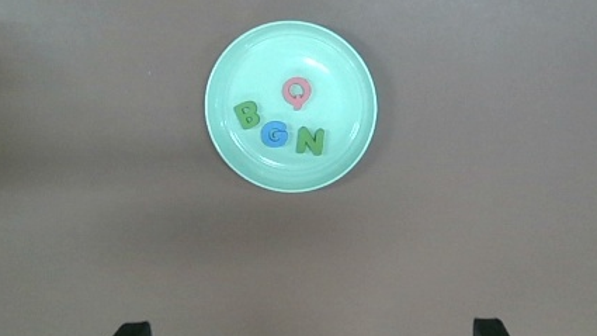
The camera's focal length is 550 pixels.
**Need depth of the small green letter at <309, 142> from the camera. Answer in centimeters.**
It's roughly 65.0 cm from the lens.

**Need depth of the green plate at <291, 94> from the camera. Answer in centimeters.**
It's roughly 64.4 cm from the lens.

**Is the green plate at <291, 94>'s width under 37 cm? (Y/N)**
Y.

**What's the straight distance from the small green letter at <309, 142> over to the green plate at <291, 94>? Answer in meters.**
It's about 0.061 m.

